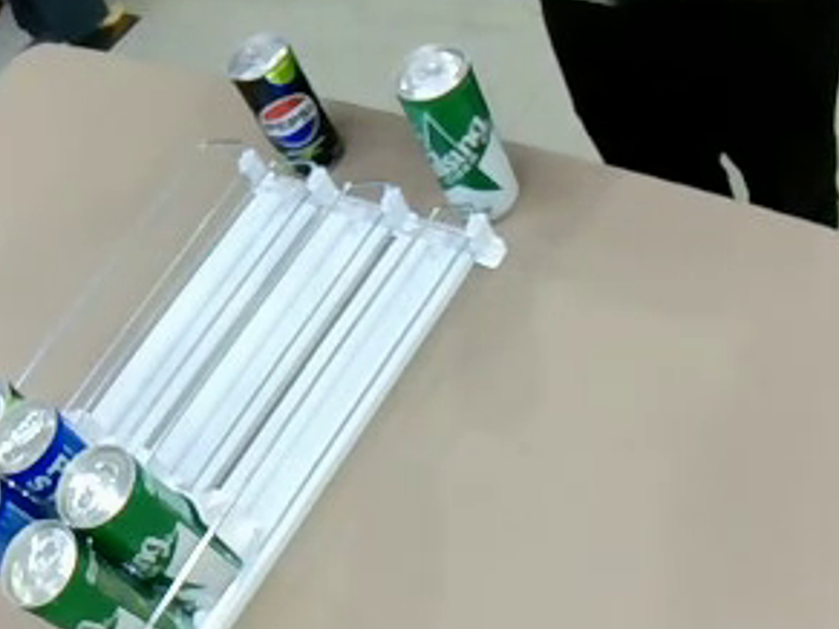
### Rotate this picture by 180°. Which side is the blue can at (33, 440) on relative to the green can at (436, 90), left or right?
Right.

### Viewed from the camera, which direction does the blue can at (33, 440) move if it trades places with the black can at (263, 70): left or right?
Right.

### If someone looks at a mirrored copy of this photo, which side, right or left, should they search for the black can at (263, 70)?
Right.

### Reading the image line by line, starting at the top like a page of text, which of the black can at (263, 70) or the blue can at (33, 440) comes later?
The blue can.

